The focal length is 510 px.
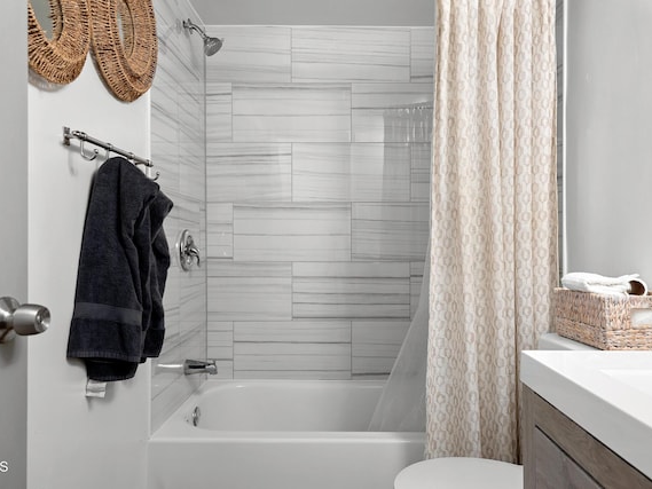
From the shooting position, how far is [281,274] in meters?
2.74

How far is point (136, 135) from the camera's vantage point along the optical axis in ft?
5.97

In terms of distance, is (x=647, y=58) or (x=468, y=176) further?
(x=468, y=176)

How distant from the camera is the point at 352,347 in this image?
273 cm

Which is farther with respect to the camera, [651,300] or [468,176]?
[468,176]

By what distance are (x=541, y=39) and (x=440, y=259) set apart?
834 millimetres

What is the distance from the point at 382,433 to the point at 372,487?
0.62 feet

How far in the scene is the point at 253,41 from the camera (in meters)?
2.74

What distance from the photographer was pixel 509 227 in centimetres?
171

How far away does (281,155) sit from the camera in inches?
107

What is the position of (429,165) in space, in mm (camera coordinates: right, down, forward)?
(547, -419, 2704)

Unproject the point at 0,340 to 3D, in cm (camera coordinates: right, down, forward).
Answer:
(-47, 14, 74)

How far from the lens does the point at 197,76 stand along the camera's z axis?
8.48ft

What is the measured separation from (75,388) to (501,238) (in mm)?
1363

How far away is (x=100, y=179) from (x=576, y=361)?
131 cm

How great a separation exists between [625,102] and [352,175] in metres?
1.41

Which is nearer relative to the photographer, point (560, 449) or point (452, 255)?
point (560, 449)

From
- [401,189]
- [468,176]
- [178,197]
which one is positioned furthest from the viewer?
[401,189]

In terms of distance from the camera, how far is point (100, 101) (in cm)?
155

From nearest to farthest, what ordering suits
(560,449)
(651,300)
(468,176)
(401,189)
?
(560,449)
(651,300)
(468,176)
(401,189)

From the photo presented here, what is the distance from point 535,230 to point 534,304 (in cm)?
25

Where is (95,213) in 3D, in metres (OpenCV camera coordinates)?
(-0.65, -0.09, 1.45)

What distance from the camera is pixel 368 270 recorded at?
272cm
